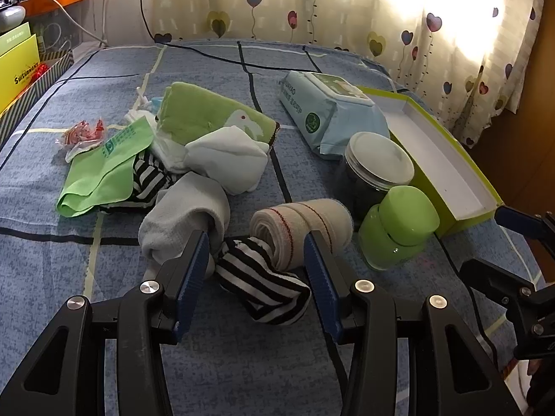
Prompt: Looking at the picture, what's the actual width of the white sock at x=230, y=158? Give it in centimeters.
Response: Around 5.7 cm.

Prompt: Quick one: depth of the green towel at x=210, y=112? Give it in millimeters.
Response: Around 230 mm.

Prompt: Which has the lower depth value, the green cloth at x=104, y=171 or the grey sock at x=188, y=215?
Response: The grey sock.

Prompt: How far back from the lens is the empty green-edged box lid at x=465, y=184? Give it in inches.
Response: Around 12.0 in.

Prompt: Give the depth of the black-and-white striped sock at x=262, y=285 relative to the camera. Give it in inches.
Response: Around 5.6 in.

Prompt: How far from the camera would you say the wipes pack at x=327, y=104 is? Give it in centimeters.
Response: Around 26.8 cm.

